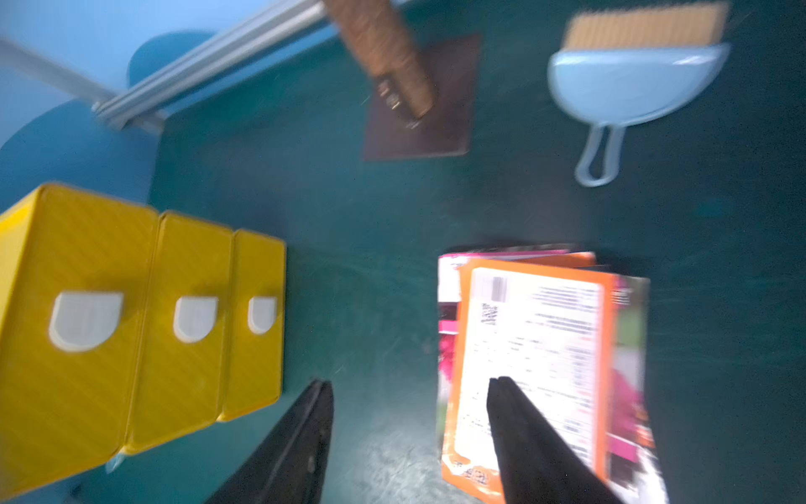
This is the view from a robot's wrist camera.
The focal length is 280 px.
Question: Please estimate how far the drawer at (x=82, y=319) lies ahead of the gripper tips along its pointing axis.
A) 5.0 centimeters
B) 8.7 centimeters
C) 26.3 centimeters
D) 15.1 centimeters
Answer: B)

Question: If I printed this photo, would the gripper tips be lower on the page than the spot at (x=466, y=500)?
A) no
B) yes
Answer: A)

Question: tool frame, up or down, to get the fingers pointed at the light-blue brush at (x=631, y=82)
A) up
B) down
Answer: A)

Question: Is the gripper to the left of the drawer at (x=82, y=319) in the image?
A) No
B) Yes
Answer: A)

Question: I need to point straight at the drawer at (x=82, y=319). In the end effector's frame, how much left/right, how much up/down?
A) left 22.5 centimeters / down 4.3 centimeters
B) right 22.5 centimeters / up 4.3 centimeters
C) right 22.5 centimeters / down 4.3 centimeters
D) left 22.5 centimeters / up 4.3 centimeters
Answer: A)

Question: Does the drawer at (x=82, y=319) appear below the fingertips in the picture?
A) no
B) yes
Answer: A)

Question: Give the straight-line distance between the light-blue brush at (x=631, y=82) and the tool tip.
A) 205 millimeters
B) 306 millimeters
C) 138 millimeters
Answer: B)

